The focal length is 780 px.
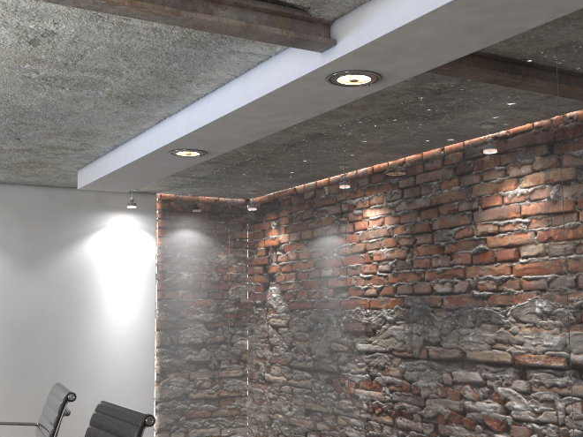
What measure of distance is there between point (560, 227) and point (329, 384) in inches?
70.9

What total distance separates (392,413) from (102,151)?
247 cm

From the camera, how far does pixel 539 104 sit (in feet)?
10.0

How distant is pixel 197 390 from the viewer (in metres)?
5.85

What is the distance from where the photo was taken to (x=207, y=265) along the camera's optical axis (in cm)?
581

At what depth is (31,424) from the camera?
3541 mm

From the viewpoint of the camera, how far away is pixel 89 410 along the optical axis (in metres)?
6.37

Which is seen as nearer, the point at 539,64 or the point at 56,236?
the point at 539,64

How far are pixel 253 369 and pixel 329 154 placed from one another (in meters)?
1.56

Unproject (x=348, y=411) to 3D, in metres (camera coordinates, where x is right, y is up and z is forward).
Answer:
(0.30, -1.02, 4.11)

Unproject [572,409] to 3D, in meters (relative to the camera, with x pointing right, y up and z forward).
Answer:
(1.03, -0.70, 2.84)

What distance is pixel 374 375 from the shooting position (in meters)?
3.92

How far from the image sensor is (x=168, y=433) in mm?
6320

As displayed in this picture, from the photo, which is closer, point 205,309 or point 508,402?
point 508,402

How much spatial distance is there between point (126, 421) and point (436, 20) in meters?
1.59

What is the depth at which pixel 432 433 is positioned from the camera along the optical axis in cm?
352

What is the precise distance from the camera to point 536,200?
3045 mm

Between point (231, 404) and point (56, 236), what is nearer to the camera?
point (231, 404)

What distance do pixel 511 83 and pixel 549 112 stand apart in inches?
9.3

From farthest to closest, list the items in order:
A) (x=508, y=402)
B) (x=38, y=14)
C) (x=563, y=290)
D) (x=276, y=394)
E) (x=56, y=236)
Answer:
(x=56, y=236), (x=276, y=394), (x=508, y=402), (x=563, y=290), (x=38, y=14)

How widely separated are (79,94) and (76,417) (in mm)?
3510

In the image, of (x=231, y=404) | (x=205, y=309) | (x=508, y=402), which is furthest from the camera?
(x=205, y=309)

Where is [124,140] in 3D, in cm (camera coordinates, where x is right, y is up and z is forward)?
(-99, 46, 466)
